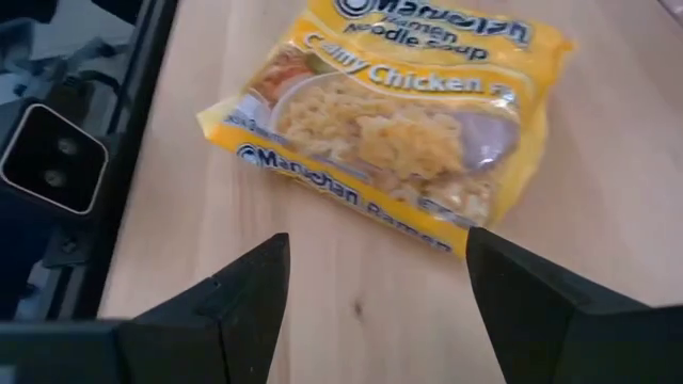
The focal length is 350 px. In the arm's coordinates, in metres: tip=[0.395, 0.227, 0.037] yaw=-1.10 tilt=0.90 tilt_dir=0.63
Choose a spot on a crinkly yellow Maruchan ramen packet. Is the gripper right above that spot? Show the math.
Crinkly yellow Maruchan ramen packet: pixel (387, 110)
Spot straight below the gripper: (385, 284)
Error right in the picture ≈ 0.008 m
Error up in the picture ≈ 0.059 m
Picture right, in the arm's axes = (cos(yaw), sin(yaw)) = (cos(-1.10), sin(-1.10)) = (0.454, -0.891)
Picture up, in the arm's axes = (-sin(yaw), cos(yaw)) = (0.891, 0.454)
Move = error right × picture right + error up × picture up = 0.008 × (0.454, -0.891) + 0.059 × (0.891, 0.454) = (0.056, 0.020) m
New position = tip + move = (0.395, 0.227) + (0.056, 0.020) = (0.451, 0.247) m
Length of the move = √(0.056² + 0.020²) = 0.059 m
Lined up (within 0.02 m)? 0.059 ≥ 0.02, so no
